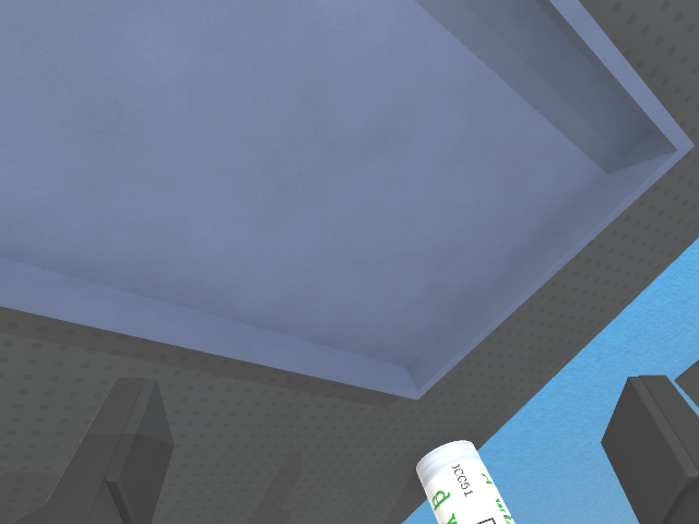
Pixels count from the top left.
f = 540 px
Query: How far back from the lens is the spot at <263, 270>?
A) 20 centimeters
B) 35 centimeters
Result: A) 20 centimeters
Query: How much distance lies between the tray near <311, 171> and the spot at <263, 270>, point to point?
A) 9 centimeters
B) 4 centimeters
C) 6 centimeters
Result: B) 4 centimeters
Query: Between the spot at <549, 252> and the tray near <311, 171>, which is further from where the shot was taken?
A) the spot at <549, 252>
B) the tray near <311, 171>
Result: A) the spot at <549, 252>
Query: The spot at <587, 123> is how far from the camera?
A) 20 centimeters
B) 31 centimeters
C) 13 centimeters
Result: A) 20 centimeters
